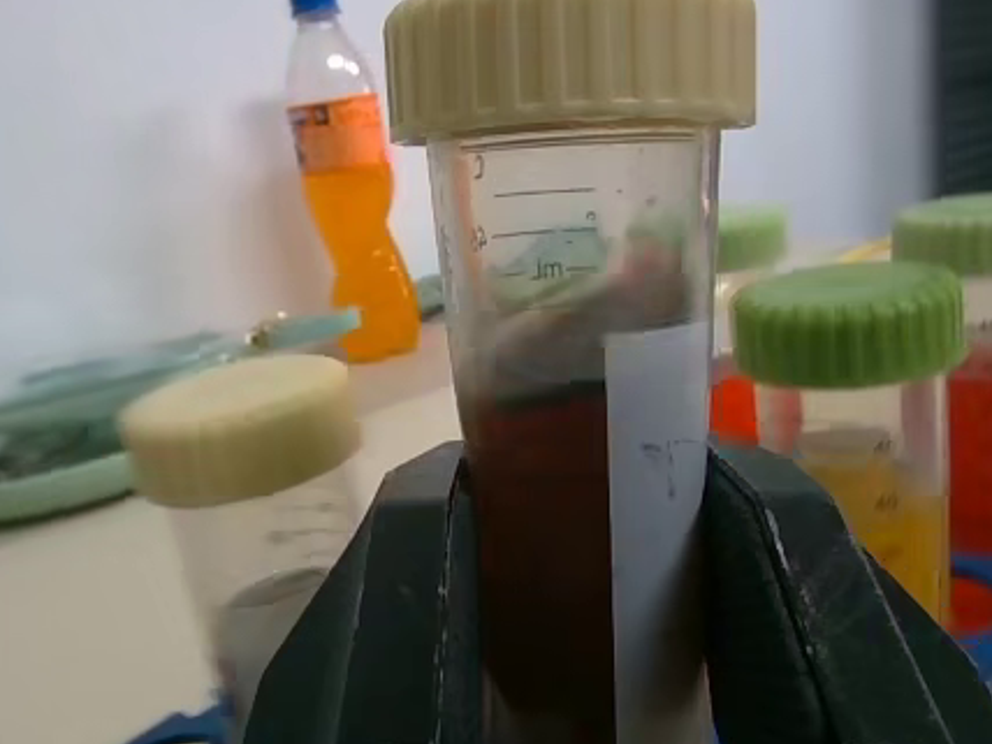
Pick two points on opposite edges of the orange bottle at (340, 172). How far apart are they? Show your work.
Actual span ≈ 5.8 cm
Opposite edges: (301, 180), (388, 163)
Apparent span = √((388 − 301)² + (180 − 163)²) = 89 px
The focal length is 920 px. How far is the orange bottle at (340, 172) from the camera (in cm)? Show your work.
Distance = focal length × actual span / apparent span = 920 × 5.8 / 89 = 60.0 cm
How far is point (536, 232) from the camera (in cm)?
7.7
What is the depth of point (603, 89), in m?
0.071
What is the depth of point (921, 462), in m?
0.143
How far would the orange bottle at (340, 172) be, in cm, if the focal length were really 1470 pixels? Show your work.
Distance = focal length × actual span / apparent span = 1470 × 5.8 / 89 = 95.8 cm
